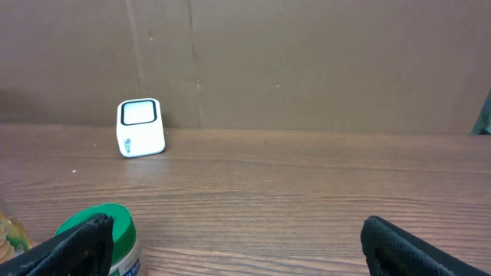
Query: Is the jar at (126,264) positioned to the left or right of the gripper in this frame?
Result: left
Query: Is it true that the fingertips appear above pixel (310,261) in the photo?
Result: yes
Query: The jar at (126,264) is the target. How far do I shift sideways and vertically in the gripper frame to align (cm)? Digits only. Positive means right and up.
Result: (-10.9, -13.3)
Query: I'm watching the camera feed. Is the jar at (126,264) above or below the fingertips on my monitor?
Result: below
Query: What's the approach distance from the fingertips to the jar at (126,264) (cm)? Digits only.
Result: 8.8
